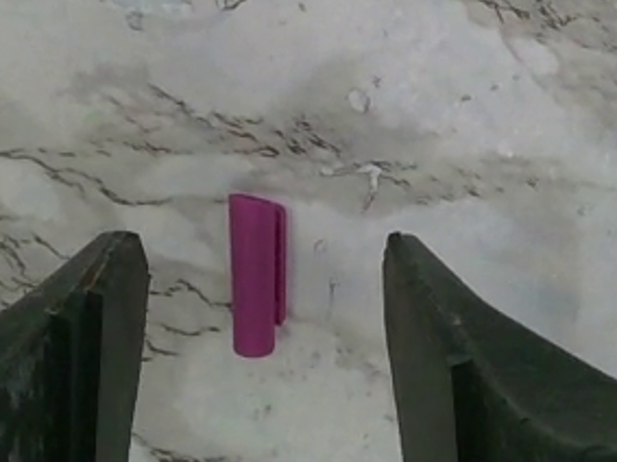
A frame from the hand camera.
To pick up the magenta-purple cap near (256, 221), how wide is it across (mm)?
Looks like 15 mm.
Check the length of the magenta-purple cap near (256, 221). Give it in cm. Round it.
around 4 cm
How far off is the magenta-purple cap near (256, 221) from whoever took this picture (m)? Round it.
About 0.21 m from the camera.
